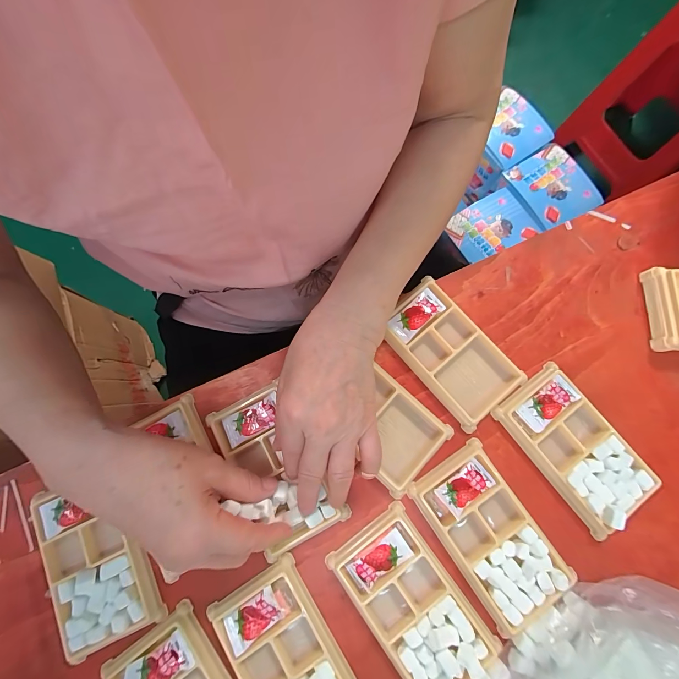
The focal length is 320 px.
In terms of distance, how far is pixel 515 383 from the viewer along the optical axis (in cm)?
30.1

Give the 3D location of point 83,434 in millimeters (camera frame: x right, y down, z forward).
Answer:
(-157, 59, 194)

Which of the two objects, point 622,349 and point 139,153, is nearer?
point 139,153

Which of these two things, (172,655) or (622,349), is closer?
(172,655)

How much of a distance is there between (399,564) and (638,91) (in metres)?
1.646

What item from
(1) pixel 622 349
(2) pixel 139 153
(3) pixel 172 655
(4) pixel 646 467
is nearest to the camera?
(2) pixel 139 153

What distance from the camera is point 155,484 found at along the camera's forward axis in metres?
0.193

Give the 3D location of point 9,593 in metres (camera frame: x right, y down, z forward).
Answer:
(-0.283, 0.218, 0.271)

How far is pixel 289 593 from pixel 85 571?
169 mm

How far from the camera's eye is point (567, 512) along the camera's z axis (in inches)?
11.22

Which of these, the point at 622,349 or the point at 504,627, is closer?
the point at 504,627

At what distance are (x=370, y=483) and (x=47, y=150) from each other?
0.321 m

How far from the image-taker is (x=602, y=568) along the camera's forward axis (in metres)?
0.272

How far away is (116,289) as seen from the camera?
3.209ft

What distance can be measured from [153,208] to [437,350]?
0.263m

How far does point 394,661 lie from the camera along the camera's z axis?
0.824ft

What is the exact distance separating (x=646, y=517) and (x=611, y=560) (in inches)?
1.96

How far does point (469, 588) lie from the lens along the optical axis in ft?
0.890

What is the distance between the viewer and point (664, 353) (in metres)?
0.311

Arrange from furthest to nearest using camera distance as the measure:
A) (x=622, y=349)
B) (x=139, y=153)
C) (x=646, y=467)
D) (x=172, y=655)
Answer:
1. (x=622, y=349)
2. (x=646, y=467)
3. (x=172, y=655)
4. (x=139, y=153)

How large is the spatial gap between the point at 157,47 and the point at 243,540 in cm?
27.4

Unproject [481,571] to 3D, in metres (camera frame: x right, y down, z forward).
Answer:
(0.117, 0.192, 0.262)

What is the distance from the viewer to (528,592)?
10.29 inches
